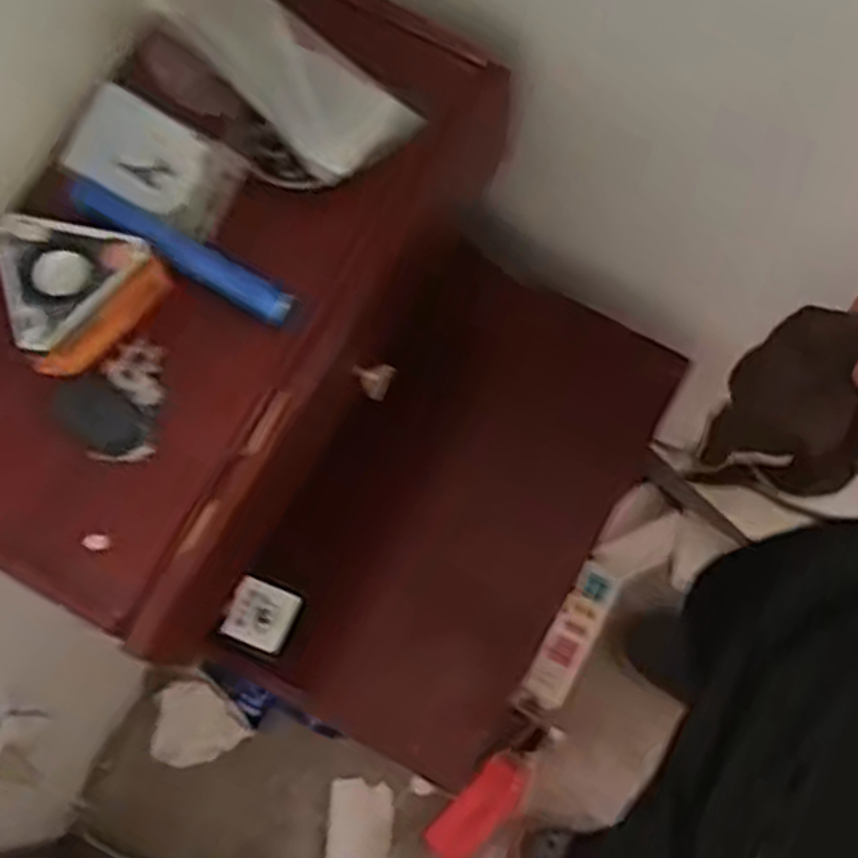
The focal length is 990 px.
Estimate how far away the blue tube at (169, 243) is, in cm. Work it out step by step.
Opposite edges: (70, 186), (290, 316)
Actual size ≈ 15.1 cm
Apparent size = √((290 − 70)² + (316 − 186)²) = 256 px
Distance = focal length × actual size / apparent size = 990 × 15.1 / 256 = 58.4 cm
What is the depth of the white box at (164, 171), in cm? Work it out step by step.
Opposite edges: (77, 121), (233, 201)
Actual size ≈ 10.7 cm
Apparent size = √((233 − 77)² + (201 − 121)²) = 175 px
Distance = focal length × actual size / apparent size = 990 × 10.7 / 175 = 60.5 cm
